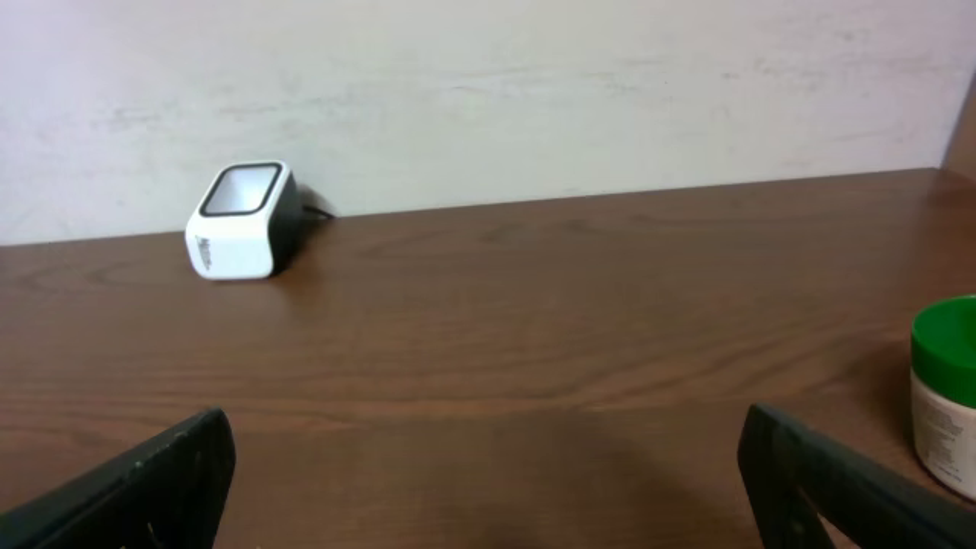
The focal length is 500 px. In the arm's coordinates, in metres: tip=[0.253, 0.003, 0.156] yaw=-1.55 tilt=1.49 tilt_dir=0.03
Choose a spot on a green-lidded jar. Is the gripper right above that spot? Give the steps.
Green-lidded jar: at (943, 328)
Where the gripper would land: below the picture
Offset right in the picture: about 0.217 m
Offset up in the picture: about 0.135 m
Picture right, in the arm's axes = (cos(yaw), sin(yaw)) = (cos(-1.55), sin(-1.55)) = (0.021, -1.000)
Picture up, in the arm's axes = (-sin(yaw), cos(yaw)) = (1.000, 0.021)
Move = offset right * picture right + offset up * picture up = 0.217 * (0.021, -1.000) + 0.135 * (1.000, 0.021) = (0.140, -0.214) m
Target = tip + move = (0.253, 0.003) + (0.140, -0.214) = (0.393, -0.211) m
Distance to move = sqrt(0.140^2 + (-0.214)^2) = 0.256 m
Lined up (within 0.02 m)? 0.256 >= 0.02, so no
